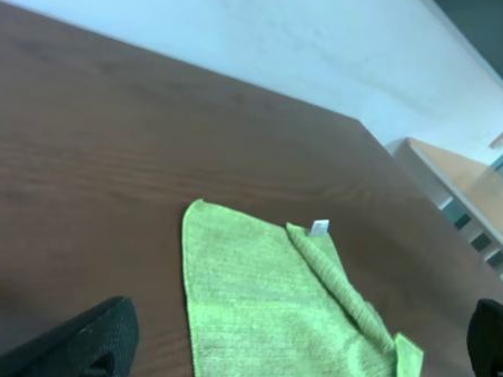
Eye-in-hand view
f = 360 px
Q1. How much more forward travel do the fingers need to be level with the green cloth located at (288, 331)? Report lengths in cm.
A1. Roughly 18.5 cm.

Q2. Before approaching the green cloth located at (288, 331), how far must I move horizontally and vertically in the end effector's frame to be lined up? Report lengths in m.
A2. The gripper should go 0.010 m to the left and 0.209 m down.

